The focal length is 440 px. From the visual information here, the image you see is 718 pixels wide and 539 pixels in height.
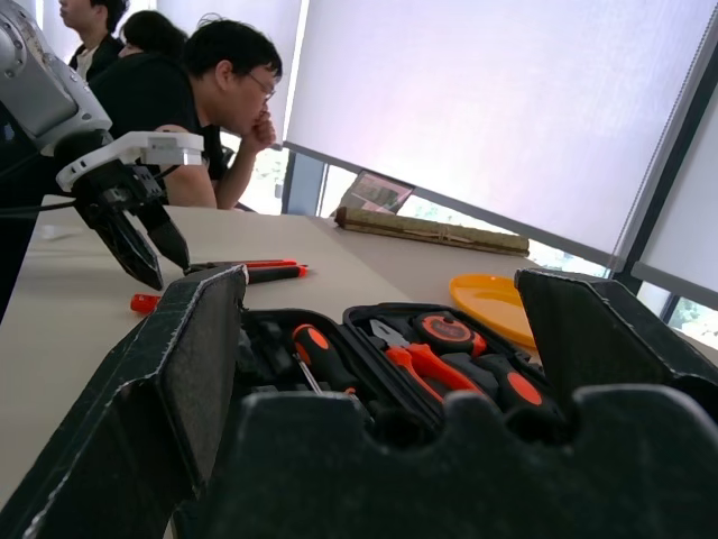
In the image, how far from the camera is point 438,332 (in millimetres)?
390

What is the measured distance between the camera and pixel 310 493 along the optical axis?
38 mm

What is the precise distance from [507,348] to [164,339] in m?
0.37

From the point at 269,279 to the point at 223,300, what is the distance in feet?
1.36

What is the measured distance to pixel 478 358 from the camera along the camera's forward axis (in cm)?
36.4

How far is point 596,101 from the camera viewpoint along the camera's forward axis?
93.1 cm

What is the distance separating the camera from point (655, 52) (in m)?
0.85

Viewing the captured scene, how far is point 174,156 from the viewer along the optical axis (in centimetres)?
34.4

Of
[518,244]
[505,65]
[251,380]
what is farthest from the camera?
[505,65]

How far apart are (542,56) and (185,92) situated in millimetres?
788

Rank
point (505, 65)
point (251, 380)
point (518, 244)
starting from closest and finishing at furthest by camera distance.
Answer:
point (251, 380) → point (518, 244) → point (505, 65)

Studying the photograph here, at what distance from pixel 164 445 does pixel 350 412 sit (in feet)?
0.10

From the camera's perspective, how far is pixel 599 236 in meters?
0.93

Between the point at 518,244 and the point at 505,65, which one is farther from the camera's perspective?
the point at 505,65

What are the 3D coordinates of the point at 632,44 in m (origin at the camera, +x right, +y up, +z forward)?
(0.546, 0.435, 0.879)

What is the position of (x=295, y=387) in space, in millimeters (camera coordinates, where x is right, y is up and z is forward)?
(-41, -83, 295)

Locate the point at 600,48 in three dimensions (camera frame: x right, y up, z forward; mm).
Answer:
(506, 447, 920)

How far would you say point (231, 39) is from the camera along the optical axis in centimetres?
91.1

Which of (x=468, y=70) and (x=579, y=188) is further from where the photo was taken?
(x=468, y=70)

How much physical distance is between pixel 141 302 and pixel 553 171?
92.2 cm

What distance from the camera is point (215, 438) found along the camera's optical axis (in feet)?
0.24

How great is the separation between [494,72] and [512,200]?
0.33 meters

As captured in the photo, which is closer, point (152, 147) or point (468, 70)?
point (152, 147)
